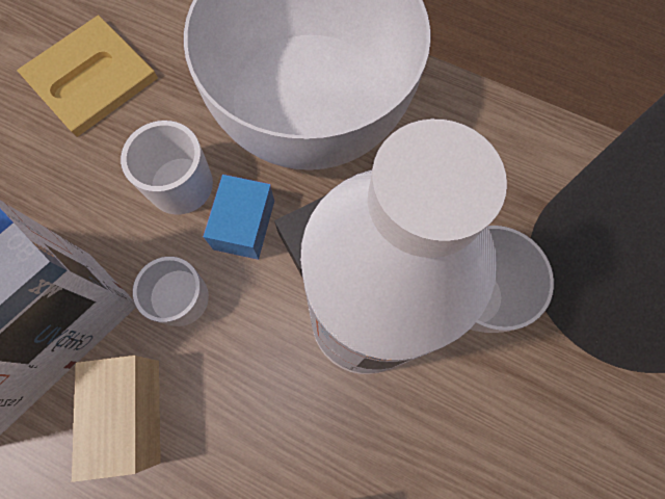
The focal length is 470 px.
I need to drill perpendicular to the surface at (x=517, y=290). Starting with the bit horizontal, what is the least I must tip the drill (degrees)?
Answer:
around 14 deg
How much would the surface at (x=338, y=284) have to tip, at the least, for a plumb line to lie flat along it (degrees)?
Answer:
around 28 deg
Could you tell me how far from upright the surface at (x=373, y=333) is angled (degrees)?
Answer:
around 27 deg
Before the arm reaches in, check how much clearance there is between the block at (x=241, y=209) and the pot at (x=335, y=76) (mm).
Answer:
around 14 millimeters
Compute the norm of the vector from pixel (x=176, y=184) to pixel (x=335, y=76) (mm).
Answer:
around 146 millimeters
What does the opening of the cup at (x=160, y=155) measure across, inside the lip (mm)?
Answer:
around 42 millimeters
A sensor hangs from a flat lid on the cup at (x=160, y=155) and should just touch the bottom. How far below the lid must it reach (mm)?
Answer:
around 40 millimeters
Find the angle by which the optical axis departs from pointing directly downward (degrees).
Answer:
around 17 deg
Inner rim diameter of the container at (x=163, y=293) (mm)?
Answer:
around 35 millimeters
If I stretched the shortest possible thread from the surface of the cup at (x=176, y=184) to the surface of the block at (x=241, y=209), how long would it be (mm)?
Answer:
around 12 millimeters
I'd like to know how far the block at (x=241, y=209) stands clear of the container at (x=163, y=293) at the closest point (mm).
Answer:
around 18 millimeters
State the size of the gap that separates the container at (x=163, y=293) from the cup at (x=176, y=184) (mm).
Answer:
around 37 millimeters
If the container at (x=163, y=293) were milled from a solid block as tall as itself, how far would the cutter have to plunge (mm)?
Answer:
around 21 millimeters
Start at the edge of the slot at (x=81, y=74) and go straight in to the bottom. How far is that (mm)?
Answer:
around 6 millimeters
